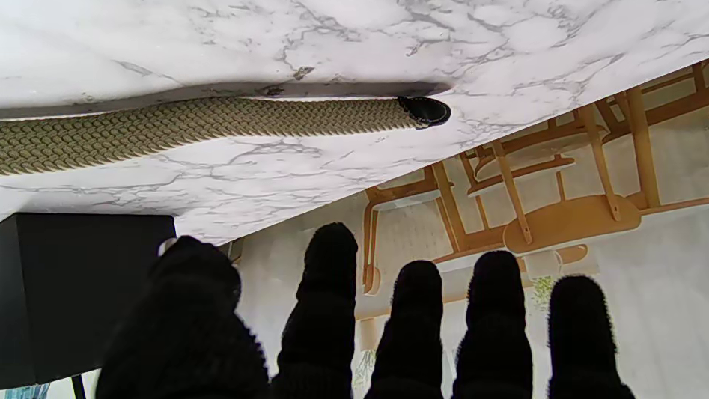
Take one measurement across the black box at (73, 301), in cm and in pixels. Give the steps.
Real size ~ 14.4 cm
Edges: (63, 214), (82, 372)
Size in pixels = sqrt((82 - 63)**2 + (372 - 214)**2) = 159 px
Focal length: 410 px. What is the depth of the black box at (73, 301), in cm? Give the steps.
Distance from the camera = focal length * real size / size in pixels = 410 * 14.4 / 159 = 37.1 cm
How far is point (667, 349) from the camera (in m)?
0.503
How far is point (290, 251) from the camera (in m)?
0.779
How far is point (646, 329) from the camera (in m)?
0.516
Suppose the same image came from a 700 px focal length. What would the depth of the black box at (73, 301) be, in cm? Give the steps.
Distance from the camera = focal length * real size / size in pixels = 700 * 14.4 / 159 = 63.4 cm
